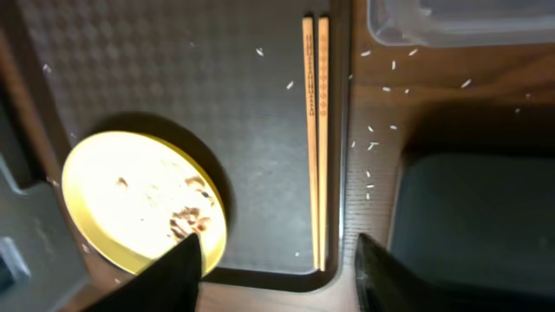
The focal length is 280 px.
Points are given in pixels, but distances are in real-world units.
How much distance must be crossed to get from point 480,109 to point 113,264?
17.22 inches

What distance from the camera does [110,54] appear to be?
0.250 m

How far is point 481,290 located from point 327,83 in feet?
0.826

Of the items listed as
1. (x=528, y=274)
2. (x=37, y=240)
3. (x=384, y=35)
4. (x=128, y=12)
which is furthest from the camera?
(x=37, y=240)

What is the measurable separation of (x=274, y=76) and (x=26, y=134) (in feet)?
0.931

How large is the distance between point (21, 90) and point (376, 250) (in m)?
0.362

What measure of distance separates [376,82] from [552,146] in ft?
0.460

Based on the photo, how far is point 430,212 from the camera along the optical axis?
0.815 feet

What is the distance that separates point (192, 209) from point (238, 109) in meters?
0.118

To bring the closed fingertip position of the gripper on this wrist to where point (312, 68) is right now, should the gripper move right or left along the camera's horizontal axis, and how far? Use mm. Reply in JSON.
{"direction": "right", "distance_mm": 29}

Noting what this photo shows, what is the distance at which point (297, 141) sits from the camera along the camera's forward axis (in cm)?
24.7

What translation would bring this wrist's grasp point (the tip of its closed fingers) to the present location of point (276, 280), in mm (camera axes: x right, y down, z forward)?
(2, 106, 220)

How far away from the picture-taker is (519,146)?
215 millimetres

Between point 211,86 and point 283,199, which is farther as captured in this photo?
point 283,199

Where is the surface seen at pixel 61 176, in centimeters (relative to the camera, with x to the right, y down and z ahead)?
(-24.4, 2.5, 31.8)

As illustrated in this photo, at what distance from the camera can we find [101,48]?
0.250m

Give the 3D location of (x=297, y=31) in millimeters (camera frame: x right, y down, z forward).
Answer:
(17, -93, 212)

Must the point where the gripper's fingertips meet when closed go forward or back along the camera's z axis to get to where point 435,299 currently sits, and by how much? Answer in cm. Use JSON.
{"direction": "back", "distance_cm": 3.8}

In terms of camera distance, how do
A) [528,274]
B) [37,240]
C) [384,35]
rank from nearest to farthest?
[384,35]
[528,274]
[37,240]

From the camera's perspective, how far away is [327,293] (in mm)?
314

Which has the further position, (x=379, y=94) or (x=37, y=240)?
(x=37, y=240)

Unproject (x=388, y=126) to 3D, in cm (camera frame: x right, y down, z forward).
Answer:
(9.2, -2.3, 22.9)

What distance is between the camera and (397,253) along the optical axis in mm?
272

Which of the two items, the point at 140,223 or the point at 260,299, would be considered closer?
the point at 140,223

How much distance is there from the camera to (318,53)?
0.215 metres

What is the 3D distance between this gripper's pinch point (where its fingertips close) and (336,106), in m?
0.160

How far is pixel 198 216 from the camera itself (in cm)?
29.3
